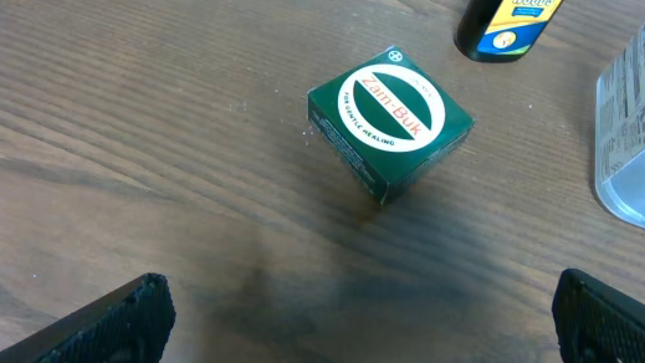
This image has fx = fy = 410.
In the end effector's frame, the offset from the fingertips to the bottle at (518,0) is 94 mm to the right, 48 mm up and 172 mm forward.
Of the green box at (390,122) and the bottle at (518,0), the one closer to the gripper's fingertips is the green box.
